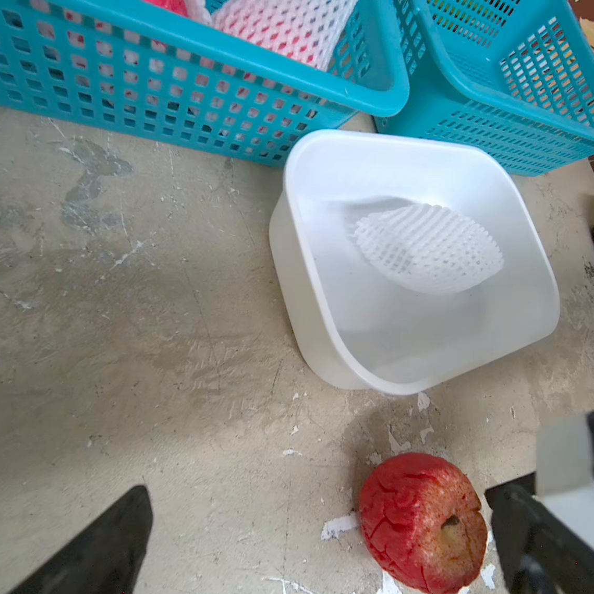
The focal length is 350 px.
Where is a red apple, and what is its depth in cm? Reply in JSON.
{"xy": [420, 505], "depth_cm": 18.3}
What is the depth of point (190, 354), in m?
0.208
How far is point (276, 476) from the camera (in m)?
0.212
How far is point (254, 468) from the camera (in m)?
0.207
